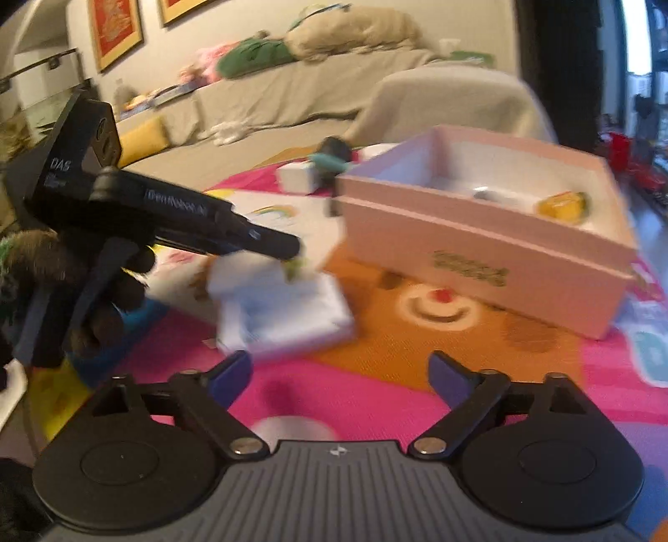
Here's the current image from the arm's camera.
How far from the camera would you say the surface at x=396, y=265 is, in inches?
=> Roughly 8.5 inches.
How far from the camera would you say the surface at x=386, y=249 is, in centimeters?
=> Roughly 21.4 centimeters.
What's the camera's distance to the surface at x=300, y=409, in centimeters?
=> Roughly 15.3 centimeters.
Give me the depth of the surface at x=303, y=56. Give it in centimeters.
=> Roughly 92.9 centimeters.
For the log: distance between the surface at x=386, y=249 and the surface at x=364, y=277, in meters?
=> Roughly 0.028 meters.
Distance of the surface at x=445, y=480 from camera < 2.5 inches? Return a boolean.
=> True
